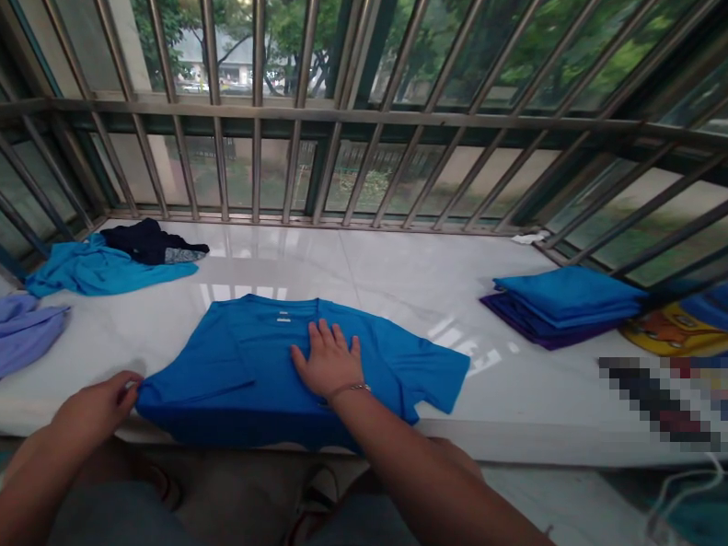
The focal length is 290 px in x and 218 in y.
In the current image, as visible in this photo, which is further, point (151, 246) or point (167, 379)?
point (151, 246)

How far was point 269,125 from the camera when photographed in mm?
643

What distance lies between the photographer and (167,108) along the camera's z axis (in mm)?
520

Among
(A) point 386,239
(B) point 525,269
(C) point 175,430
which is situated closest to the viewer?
(C) point 175,430

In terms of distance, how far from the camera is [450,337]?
5.525ft

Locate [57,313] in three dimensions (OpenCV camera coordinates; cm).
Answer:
(-59.4, 11.7, 42.2)

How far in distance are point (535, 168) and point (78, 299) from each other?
140.3cm

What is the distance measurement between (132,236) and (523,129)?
3.429ft

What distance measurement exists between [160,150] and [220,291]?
5.047 feet

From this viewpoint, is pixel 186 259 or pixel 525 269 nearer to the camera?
pixel 186 259

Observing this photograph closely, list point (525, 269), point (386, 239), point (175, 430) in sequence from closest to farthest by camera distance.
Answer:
point (175, 430) < point (386, 239) < point (525, 269)

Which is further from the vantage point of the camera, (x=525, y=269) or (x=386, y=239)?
(x=525, y=269)

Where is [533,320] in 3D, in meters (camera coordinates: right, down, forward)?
(0.334, 0.126, 0.767)

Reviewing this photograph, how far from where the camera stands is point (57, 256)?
524 millimetres

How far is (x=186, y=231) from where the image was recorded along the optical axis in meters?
0.841

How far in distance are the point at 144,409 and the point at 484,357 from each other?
1310mm

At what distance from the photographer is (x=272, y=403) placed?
0.476 m

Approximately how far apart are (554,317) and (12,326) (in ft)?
3.462

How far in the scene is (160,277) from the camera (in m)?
0.602

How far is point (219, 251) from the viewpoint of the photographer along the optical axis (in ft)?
3.277

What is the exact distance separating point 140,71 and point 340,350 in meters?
2.269

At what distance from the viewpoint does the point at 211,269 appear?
110.1 centimetres

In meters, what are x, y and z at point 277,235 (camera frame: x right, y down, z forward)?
(-0.301, -0.177, 0.977)
